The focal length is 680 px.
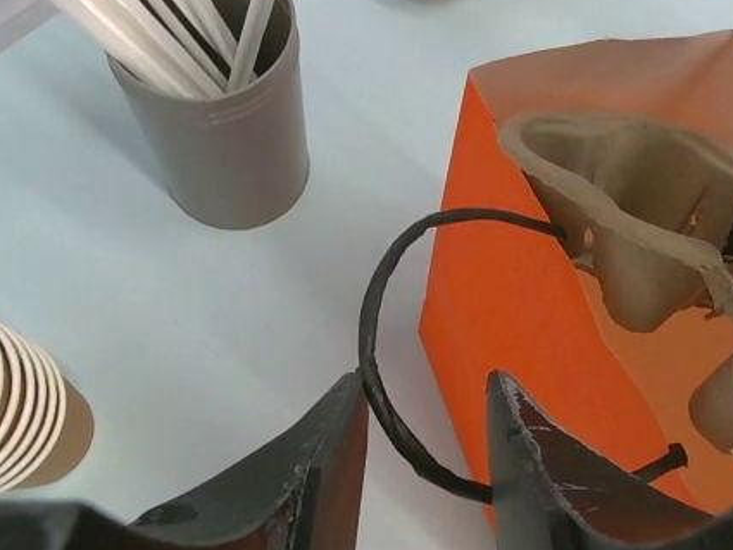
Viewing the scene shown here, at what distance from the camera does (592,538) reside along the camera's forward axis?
5.9 centimetres

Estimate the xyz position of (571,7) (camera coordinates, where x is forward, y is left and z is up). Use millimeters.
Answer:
(587, -181, 235)

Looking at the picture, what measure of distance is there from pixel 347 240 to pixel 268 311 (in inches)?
3.04

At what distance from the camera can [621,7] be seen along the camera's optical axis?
1.938 ft

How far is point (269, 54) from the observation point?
0.436m

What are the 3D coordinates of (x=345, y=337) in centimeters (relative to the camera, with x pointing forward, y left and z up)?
(47.1, 1.4, -4.4)

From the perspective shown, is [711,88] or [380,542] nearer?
[711,88]

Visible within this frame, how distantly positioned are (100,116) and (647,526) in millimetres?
533

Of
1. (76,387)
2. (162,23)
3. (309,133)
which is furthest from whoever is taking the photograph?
(309,133)

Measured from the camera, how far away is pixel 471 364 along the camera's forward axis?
35.7cm

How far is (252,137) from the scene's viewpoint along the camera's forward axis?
1.312ft

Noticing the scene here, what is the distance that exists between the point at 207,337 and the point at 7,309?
0.132 metres

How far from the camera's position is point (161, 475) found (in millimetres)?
433

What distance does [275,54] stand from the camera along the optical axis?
43.0cm

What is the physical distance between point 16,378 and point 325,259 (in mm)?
224

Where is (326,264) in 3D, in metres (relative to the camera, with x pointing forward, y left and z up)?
(0.490, 0.028, 0.007)

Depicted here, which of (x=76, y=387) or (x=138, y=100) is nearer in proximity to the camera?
(x=138, y=100)

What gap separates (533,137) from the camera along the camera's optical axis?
0.745 feet

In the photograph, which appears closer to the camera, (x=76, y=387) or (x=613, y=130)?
(x=613, y=130)

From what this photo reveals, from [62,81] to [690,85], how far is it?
0.461 meters

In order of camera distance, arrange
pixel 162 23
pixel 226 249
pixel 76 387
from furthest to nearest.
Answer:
pixel 226 249 > pixel 76 387 > pixel 162 23

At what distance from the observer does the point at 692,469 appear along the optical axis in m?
0.195

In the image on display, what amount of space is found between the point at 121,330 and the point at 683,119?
0.373 meters
